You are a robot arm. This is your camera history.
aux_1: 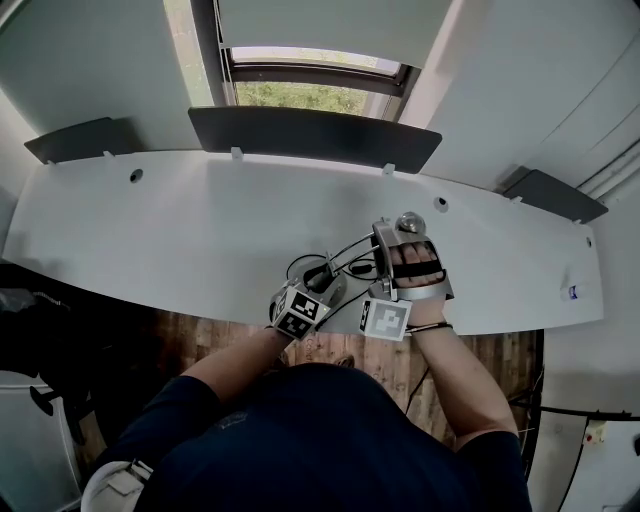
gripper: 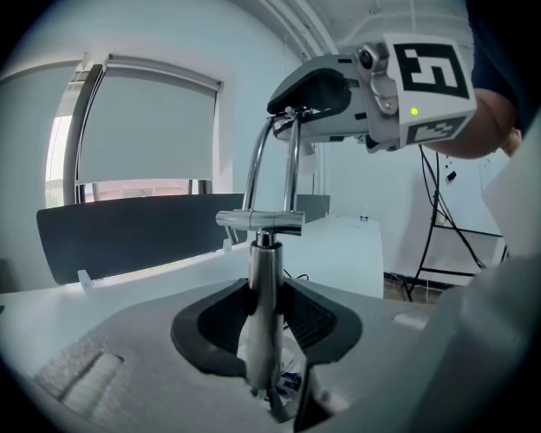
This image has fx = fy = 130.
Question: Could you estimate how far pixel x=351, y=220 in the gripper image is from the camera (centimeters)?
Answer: 125.7 cm

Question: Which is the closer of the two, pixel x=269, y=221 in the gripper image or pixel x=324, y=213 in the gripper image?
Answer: pixel x=269, y=221 in the gripper image

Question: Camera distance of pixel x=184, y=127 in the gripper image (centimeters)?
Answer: 54.5 cm

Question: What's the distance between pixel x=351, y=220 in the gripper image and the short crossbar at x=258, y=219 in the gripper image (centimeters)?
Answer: 145.2 cm

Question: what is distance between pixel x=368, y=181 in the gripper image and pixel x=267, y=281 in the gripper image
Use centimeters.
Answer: 168.8 cm

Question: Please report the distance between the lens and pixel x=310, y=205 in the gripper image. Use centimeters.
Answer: 112.5 cm

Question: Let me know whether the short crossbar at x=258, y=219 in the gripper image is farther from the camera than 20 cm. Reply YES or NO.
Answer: NO

